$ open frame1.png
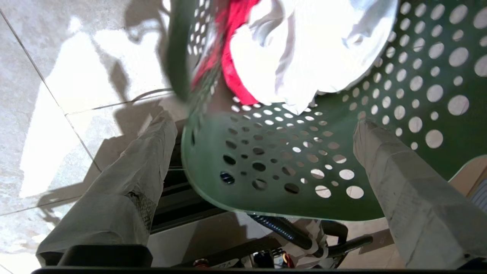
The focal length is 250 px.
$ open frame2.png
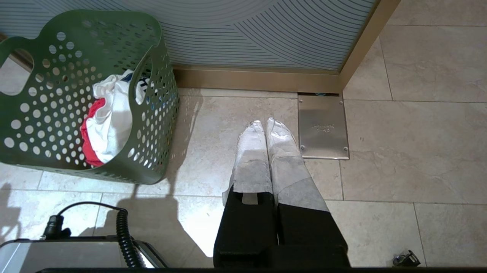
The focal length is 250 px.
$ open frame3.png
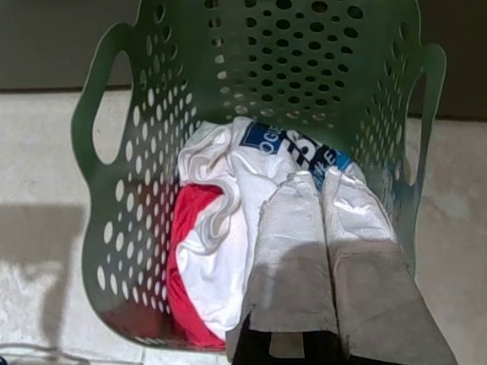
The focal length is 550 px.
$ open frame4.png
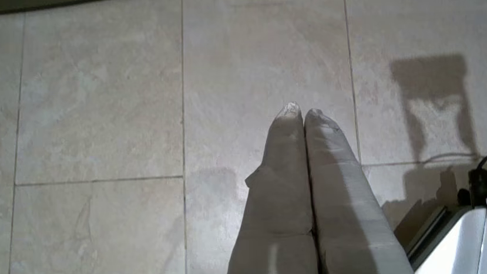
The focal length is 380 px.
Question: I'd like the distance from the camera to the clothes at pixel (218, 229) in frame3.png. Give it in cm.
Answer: It's roughly 63.1 cm from the lens.

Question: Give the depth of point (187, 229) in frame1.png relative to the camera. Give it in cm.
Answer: Approximately 38.5 cm.

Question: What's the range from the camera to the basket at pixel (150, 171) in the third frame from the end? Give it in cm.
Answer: The depth is 61.1 cm.

